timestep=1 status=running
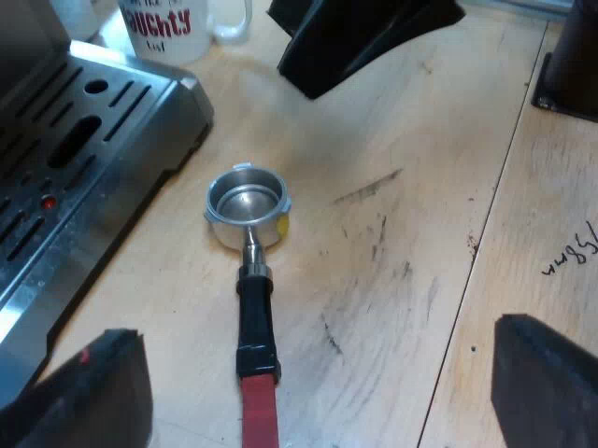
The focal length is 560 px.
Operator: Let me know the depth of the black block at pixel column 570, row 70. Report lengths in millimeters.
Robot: about 479mm
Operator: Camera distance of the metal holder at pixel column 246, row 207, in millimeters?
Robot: about 430mm
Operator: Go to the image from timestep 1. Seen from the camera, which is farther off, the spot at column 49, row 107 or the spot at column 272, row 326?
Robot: the spot at column 49, row 107
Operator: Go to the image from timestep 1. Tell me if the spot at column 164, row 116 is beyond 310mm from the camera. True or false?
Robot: true
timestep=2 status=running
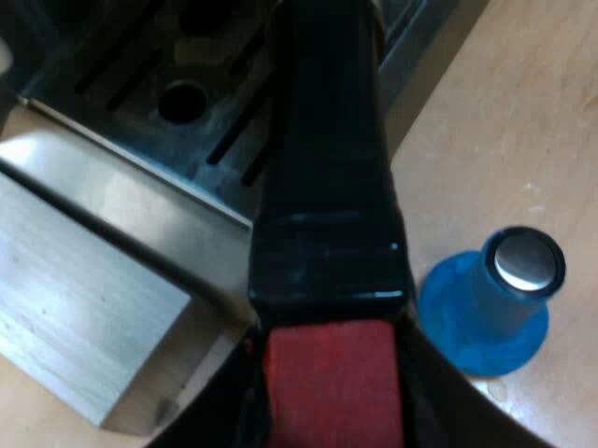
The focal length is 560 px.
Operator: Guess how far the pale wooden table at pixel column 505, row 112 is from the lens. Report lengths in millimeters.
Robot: about 273mm
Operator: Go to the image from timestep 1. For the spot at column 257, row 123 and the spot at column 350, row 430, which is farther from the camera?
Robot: the spot at column 257, row 123
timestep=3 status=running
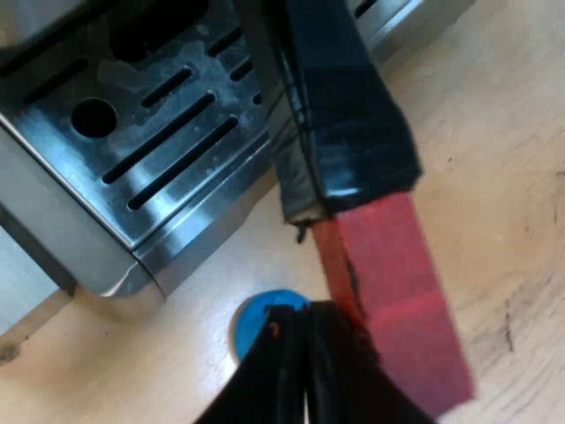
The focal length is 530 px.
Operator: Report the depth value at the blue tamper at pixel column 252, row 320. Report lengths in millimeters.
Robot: about 279mm
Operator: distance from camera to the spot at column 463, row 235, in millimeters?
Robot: about 343mm
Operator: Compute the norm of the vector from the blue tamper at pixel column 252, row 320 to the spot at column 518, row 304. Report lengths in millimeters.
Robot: about 177mm
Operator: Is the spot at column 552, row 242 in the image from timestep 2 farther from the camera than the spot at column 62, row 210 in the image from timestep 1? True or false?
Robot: false
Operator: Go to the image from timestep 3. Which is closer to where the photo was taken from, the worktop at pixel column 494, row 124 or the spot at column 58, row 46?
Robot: the spot at column 58, row 46
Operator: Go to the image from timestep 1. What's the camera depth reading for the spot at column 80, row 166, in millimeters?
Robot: about 403mm
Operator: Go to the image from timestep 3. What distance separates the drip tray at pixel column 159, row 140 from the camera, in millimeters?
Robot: about 241mm
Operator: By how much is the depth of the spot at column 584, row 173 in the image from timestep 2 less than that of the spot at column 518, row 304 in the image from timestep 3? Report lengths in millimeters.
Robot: 85mm
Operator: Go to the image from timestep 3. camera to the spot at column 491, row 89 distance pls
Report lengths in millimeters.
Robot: about 376mm
